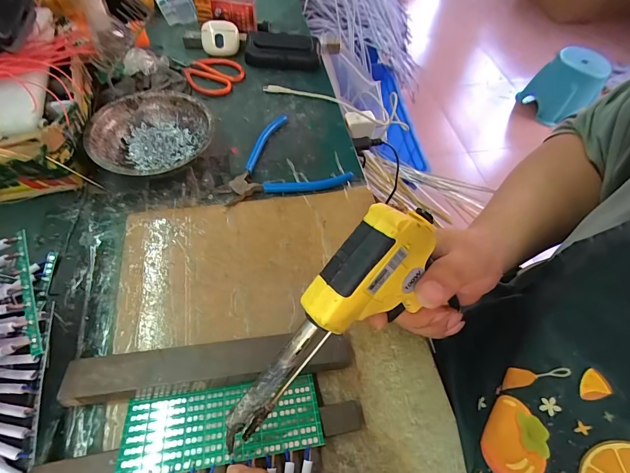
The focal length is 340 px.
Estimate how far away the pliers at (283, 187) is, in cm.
40.3
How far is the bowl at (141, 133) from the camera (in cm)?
37.5
